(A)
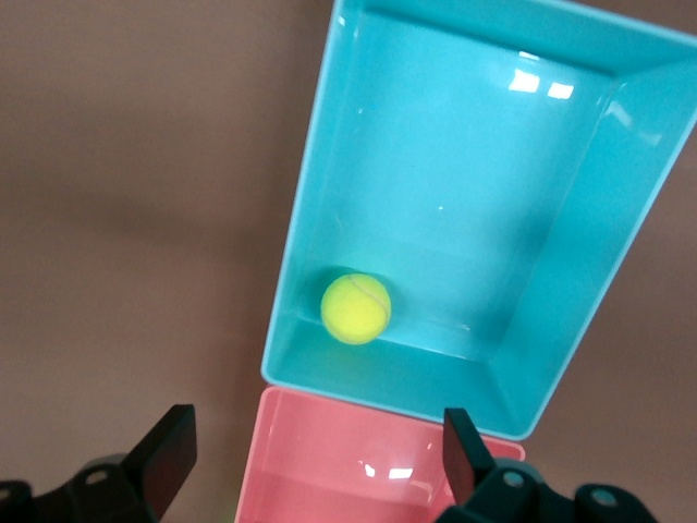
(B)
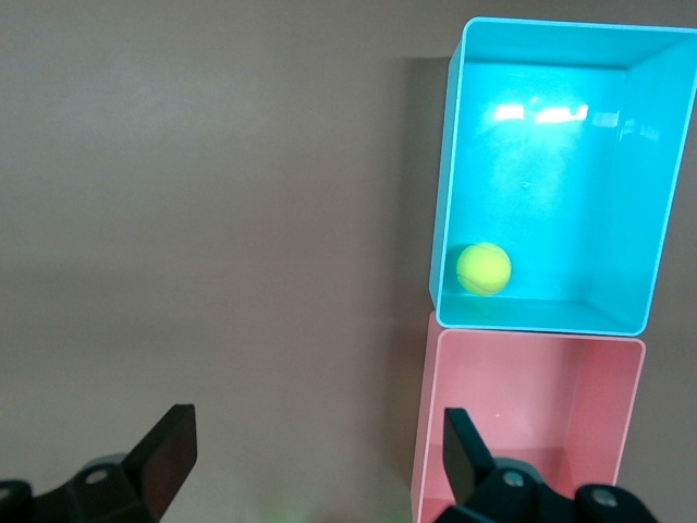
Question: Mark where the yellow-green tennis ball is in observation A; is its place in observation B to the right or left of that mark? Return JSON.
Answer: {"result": "right"}

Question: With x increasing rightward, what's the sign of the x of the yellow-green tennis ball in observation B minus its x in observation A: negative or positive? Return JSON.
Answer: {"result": "positive"}

